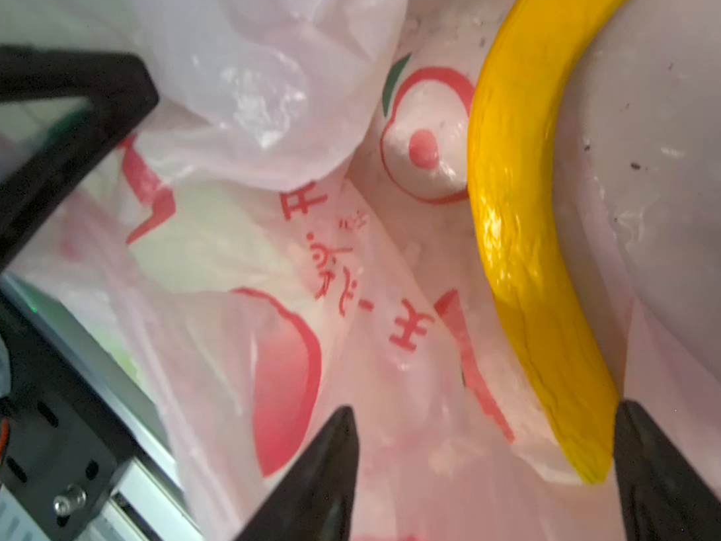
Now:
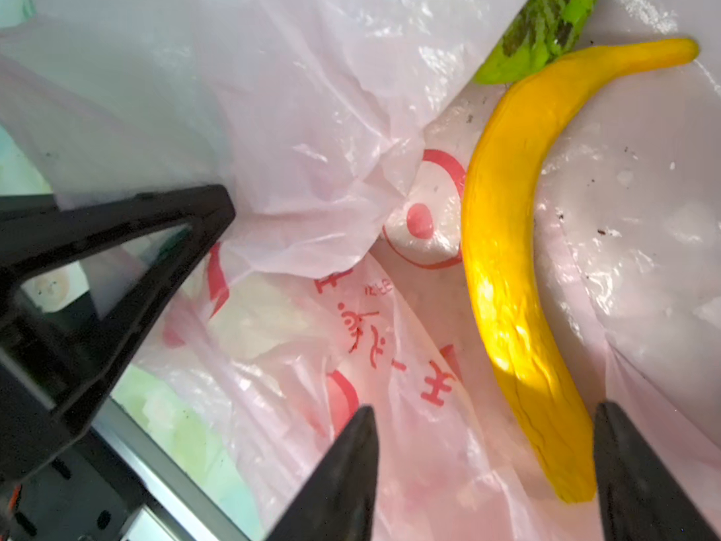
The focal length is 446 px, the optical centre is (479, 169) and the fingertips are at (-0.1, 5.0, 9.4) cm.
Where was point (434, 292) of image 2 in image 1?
[437, 231]
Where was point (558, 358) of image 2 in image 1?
[576, 309]
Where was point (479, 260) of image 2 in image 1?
[486, 190]
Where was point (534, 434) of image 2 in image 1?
[545, 392]
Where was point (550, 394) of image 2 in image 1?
[566, 350]
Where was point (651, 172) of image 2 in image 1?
[703, 98]
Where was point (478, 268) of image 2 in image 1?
[484, 199]
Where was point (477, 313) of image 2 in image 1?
[482, 252]
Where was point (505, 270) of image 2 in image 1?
[516, 203]
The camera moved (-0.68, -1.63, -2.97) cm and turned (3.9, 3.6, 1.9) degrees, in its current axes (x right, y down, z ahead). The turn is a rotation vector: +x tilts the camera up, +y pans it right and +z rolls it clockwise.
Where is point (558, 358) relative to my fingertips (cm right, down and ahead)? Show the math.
Match in image 1: (576, 309)
Lens distortion: small, but non-square pixels can throw off triangulation
Estimated depth ≈ 17.6 cm
Right of the camera ≈ 3.1 cm
Down from the camera ≈ 6.9 cm
Offset = (right, down, depth) − fingertips = (3.1, 6.9, 17.6) − (-0.1, 5.0, 9.4) = (3.2, 1.9, 8.2) cm
Is that point where the fingertips would close? no
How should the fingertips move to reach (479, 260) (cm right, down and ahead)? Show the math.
Match in image 1: (486, 190)
Lens distortion: small, but non-square pixels can throw off triangulation
Estimated depth ≈ 17.2 cm
Right of the camera ≈ 0.0 cm
Down from the camera ≈ 3.3 cm
Offset = (right, down, depth) − fingertips = (0.0, 3.3, 17.2) − (-0.1, 5.0, 9.4) = (0.1, -1.7, 7.8) cm
Is that point where the fingertips would close? no
